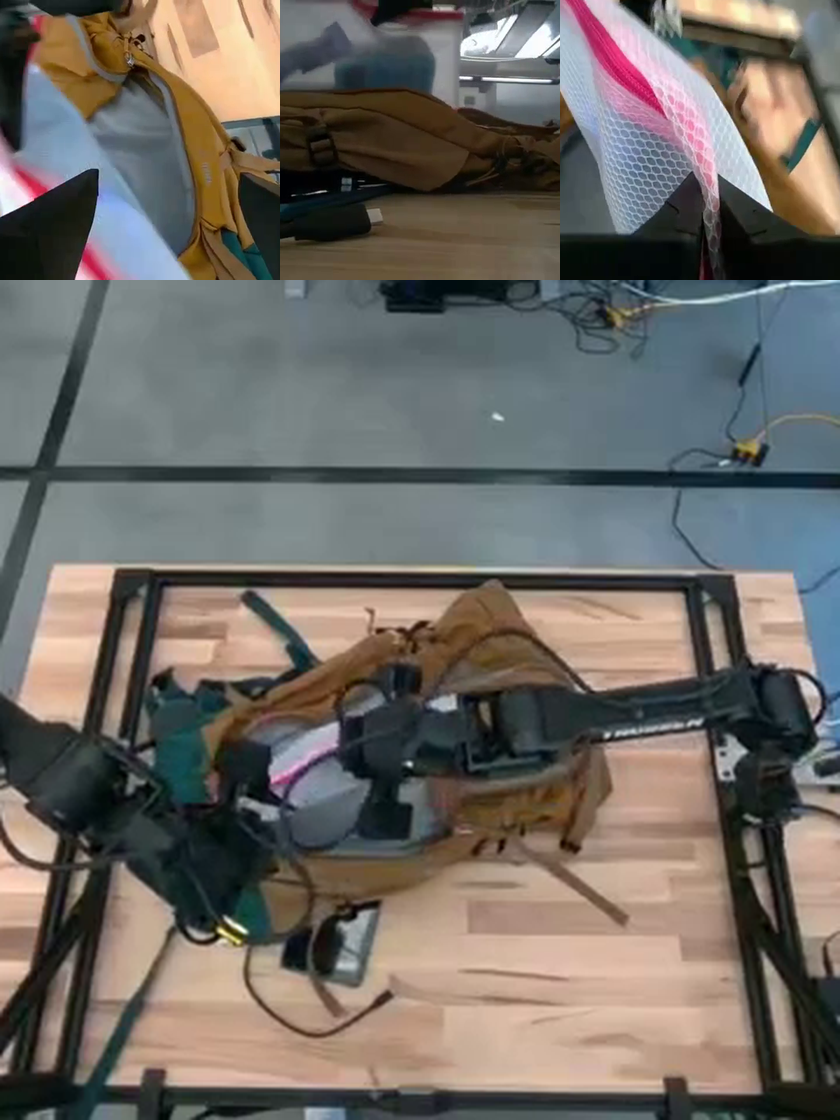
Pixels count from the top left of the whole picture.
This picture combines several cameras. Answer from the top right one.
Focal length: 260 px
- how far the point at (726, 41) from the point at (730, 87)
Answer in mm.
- Around 123 mm, point to point.
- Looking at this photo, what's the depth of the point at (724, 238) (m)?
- Roughly 0.076 m from the viewpoint.
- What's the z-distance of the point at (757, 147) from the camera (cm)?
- Its depth is about 38.8 cm.
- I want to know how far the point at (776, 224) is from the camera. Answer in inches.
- Around 2.5 in.
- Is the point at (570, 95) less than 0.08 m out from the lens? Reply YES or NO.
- NO
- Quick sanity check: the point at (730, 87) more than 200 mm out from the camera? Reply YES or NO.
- YES
